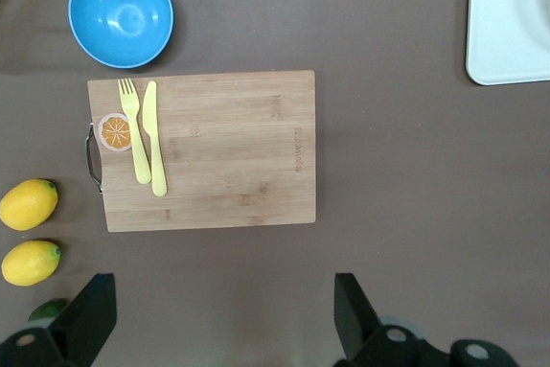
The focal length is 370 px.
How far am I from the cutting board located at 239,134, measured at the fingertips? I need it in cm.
40 cm
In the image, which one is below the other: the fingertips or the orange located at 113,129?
the fingertips
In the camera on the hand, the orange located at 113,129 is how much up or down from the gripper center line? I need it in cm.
up 5 cm
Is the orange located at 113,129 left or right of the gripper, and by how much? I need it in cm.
left 19 cm
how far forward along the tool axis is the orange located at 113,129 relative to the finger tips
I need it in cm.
38 cm
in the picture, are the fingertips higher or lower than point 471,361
higher
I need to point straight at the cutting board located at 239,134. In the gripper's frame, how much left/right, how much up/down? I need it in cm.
left 1 cm, up 4 cm
